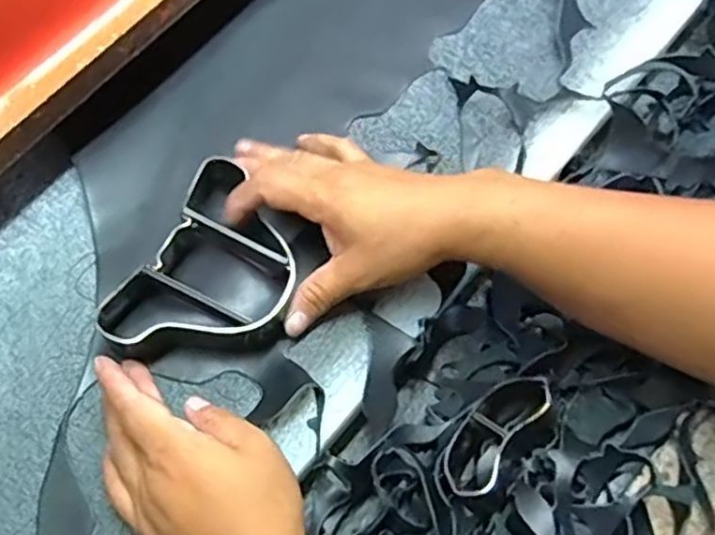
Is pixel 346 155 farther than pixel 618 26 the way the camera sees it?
No

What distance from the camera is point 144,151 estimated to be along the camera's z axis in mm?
458

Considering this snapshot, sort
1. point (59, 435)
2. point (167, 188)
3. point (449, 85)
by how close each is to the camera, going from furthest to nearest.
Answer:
point (449, 85)
point (167, 188)
point (59, 435)

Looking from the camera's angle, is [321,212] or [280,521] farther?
[321,212]

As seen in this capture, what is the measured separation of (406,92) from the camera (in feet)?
1.659

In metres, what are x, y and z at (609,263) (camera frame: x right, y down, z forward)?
(0.127, -0.001, 0.370)

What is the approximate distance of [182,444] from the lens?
12.35 inches

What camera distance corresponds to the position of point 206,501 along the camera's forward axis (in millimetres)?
305

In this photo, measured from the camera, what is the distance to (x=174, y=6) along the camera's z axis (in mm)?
457

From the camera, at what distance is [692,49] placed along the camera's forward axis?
0.589 meters

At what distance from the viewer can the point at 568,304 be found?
0.394m

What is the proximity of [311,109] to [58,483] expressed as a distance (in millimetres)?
300

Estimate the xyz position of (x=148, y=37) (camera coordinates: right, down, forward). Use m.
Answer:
(-0.140, -0.153, 0.442)

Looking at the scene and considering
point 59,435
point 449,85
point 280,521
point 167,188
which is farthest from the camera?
point 449,85

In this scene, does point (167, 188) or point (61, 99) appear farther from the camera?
point (167, 188)

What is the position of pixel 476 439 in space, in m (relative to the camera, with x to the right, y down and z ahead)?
(0.068, 0.103, 0.405)

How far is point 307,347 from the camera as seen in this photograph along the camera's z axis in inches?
16.12

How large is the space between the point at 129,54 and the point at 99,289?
0.157 m

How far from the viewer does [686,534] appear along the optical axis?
15.54 inches

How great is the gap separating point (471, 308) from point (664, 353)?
0.120 m

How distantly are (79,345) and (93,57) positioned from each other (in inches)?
7.14

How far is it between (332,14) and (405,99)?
9.2 centimetres
